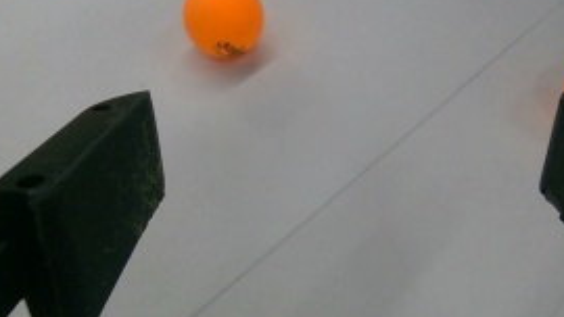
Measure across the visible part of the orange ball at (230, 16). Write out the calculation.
Physical size ≈ 3.7 cm
Opposite edges: (184, 16), (262, 16)
Size in pixels = 262 − 184 = 78 px
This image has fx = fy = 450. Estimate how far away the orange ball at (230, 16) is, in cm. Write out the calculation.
Depth = focal length × physical size ÷ size in pixels = 450 × 3.7 ÷ 78 = 21.3 cm
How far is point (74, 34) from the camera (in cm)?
24.8
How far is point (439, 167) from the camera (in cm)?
20.5
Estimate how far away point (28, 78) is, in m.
0.228
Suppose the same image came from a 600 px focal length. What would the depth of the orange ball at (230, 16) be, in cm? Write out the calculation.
Depth = focal length × physical size ÷ size in pixels = 600 × 3.7 ÷ 78 = 28.5 cm
